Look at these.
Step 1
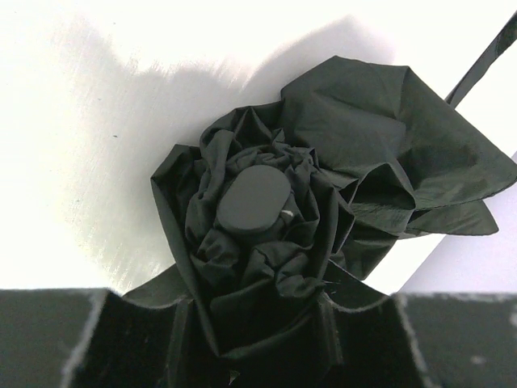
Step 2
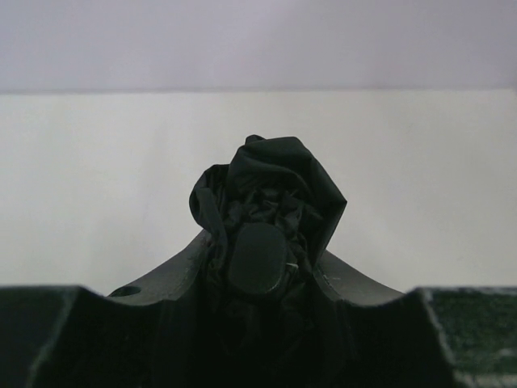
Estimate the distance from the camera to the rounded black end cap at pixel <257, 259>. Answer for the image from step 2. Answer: Roughly 8.8 centimeters
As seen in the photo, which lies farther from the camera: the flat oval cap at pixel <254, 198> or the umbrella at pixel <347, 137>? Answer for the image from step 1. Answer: The umbrella
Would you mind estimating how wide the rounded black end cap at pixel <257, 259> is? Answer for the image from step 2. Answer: Roughly 1.5 centimeters
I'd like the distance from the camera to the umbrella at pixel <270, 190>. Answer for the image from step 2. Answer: Roughly 10.4 centimeters
